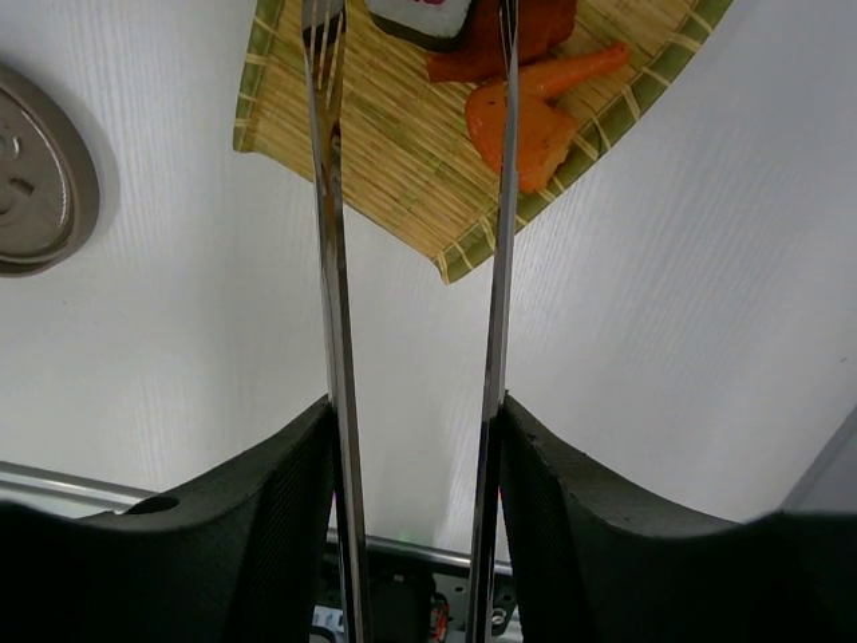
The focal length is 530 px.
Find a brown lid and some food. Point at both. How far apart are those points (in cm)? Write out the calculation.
Brown lid: at (48, 181), depth ≈ 28.0 cm
Food: at (545, 127), depth ≈ 22.0 cm
Difference in the image plane ≈ 25.4 cm
Depth difference = 28.0 − 22.0 = 6.0 cm
Total distance = √(difference in the image plane² + depth difference²) = √(25.4² + 6.0²) = 26.1 cm
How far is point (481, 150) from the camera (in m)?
0.23
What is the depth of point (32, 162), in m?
0.28
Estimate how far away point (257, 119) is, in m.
0.24
